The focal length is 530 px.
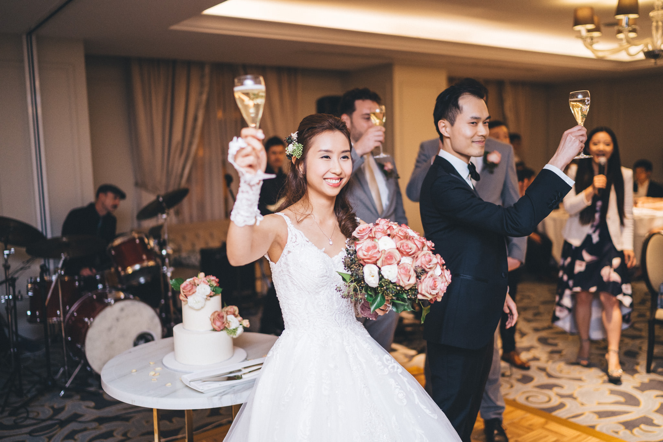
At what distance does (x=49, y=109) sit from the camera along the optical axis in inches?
213

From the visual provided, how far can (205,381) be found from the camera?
2141mm

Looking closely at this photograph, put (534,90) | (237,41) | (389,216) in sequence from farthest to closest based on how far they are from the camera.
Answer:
(534,90) → (237,41) → (389,216)

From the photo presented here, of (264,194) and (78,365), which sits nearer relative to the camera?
(264,194)

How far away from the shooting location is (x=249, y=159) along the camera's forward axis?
1393 mm

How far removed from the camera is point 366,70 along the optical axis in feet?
27.6

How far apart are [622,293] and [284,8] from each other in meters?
4.52

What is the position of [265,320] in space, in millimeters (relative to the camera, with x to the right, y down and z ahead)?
(-571, 869, 4629)

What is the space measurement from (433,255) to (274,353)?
0.65m

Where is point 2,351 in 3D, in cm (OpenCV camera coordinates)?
(-285, 113, 460)

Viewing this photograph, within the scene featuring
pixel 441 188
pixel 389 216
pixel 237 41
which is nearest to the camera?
pixel 441 188

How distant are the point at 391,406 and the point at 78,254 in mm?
3303

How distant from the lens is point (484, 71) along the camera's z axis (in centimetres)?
925

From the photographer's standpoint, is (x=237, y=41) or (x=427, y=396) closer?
(x=427, y=396)

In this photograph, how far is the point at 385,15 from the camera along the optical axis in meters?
6.61

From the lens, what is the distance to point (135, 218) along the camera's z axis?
7.06m

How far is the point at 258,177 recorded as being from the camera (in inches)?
55.2

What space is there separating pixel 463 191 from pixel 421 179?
1.13 m

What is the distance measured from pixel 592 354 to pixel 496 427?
199cm

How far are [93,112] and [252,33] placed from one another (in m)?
2.46

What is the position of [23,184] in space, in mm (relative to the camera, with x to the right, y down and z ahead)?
(-3114, -373, 5375)

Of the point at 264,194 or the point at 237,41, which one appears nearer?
the point at 264,194

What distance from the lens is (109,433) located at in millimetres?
3357
